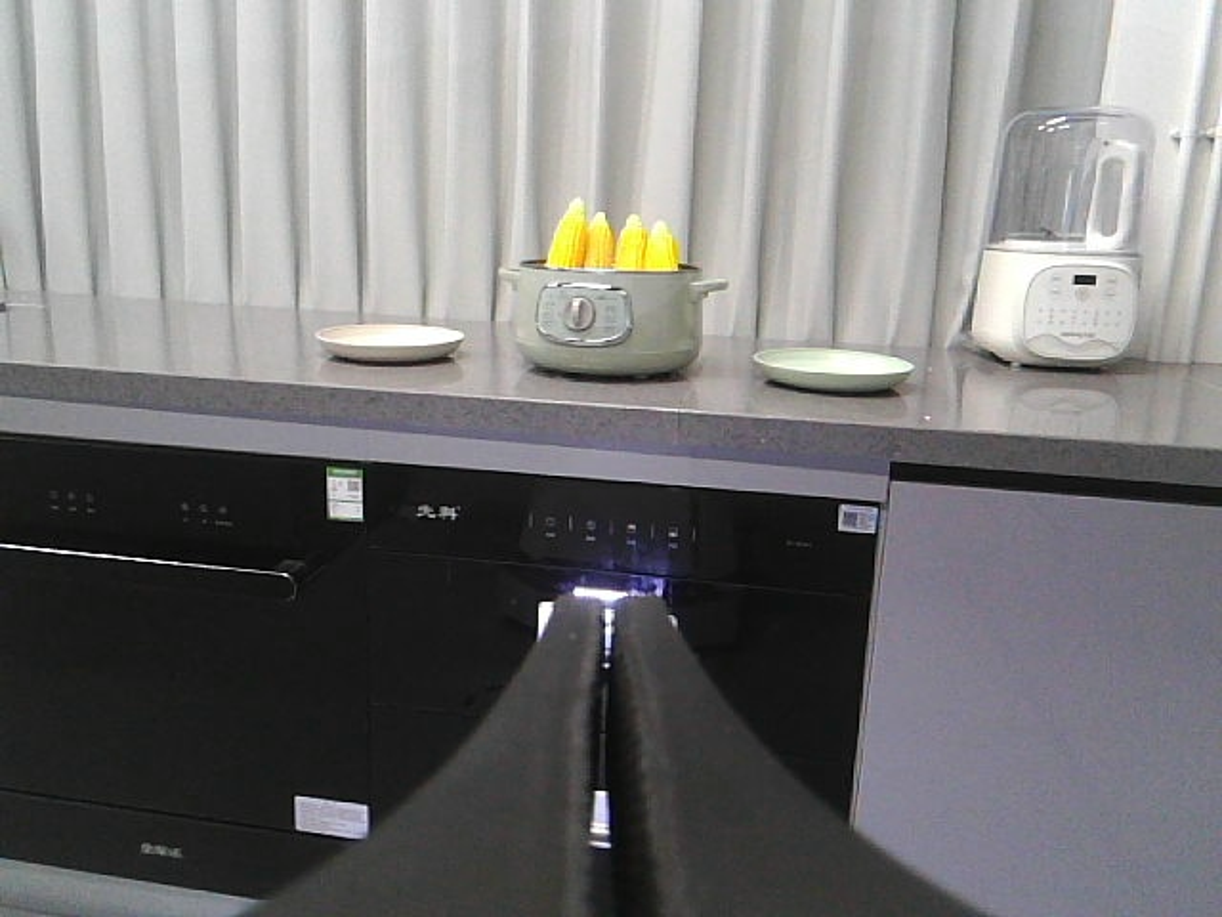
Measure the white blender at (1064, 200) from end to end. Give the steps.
Actual size: about 35.5 cm
Edge pixels: (1050, 363), (1072, 110)
Size in the image = sqrt((1072 - 1050)^2 + (363 - 110)^2) = 254 px
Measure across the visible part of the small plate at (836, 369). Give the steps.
Actual size: about 17.9 cm
Edge pixels: (762, 369), (911, 369)
Size in the image = 911 - 762 = 149 px
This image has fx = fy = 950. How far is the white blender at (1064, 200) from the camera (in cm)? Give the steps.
Distance = focal length * actual size / size in the image = 950 * 35.5 / 254 = 132.8 cm
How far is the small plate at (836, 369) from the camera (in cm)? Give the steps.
Distance = focal length * actual size / size in the image = 950 * 17.9 / 149 = 114.1 cm
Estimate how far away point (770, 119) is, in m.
1.53
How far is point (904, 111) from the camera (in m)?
1.50
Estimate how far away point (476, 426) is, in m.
1.06
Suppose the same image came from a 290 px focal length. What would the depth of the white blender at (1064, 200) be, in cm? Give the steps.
Distance = focal length * actual size / size in the image = 290 * 35.5 / 254 = 40.5 cm
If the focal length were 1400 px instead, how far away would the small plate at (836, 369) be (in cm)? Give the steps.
Distance = focal length * actual size / size in the image = 1400 * 17.9 / 149 = 168.2 cm
